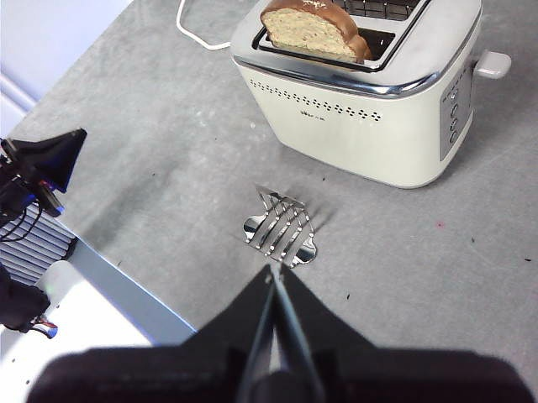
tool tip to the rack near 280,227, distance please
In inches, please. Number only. 14.9
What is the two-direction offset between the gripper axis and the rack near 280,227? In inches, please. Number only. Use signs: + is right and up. [0.2, -5.6]
